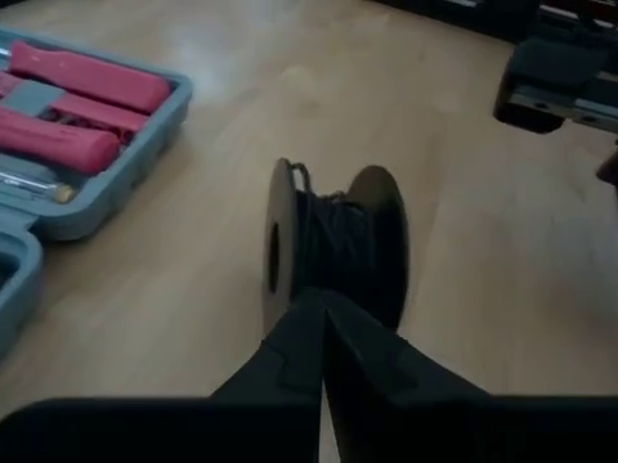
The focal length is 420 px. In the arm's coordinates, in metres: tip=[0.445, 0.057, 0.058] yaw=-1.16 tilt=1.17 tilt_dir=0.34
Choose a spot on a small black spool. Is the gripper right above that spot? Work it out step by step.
Small black spool: at (332, 246)
Where the gripper would land: (284, 398)
Offset right in the picture ≈ 0.004 m
Offset up in the picture ≈ 0.018 m
Picture right, in the arm's axes = (cos(yaw), sin(yaw)) = (cos(-1.16), sin(-1.16)) = (0.399, -0.917)
Picture up, in the arm's axes = (-sin(yaw), cos(yaw)) = (0.917, 0.399)
Move = offset right * picture right + offset up * picture up = 0.004 * (0.399, -0.917) + 0.018 * (0.917, 0.399) = (0.018, 0.004) m
Goal = tip + move = (0.445, 0.057) + (0.018, 0.004) = (0.463, 0.061) m
Distance to move = sqrt(0.018^2 + 0.004^2) = 0.018 m
Lined up (within 0.02 m)? 0.018 < 0.02, so yes
